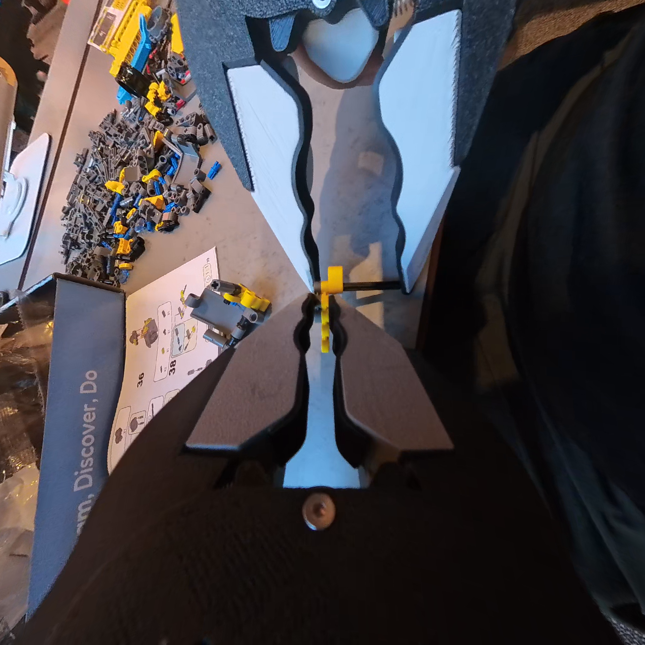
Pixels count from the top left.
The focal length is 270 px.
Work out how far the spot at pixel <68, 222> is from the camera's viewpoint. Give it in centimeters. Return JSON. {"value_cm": 35.8}
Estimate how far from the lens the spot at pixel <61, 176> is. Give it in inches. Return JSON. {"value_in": 16.3}
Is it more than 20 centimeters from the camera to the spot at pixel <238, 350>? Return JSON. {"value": false}
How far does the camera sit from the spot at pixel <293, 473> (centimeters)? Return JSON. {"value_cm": 16.6}
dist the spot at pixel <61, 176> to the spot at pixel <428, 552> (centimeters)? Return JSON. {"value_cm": 61.6}
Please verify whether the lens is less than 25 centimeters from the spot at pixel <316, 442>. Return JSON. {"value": true}
